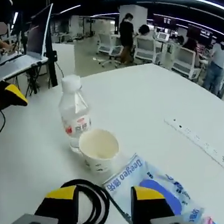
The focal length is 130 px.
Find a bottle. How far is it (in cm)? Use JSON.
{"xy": [73, 119], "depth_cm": 22.9}
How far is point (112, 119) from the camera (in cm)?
39.8
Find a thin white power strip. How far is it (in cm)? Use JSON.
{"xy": [198, 144], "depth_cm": 32.3}
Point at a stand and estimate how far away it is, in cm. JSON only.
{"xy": [52, 67], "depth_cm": 60.9}
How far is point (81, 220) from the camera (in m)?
0.195
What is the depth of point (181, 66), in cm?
196.2
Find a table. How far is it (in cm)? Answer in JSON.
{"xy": [144, 102], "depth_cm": 47.3}
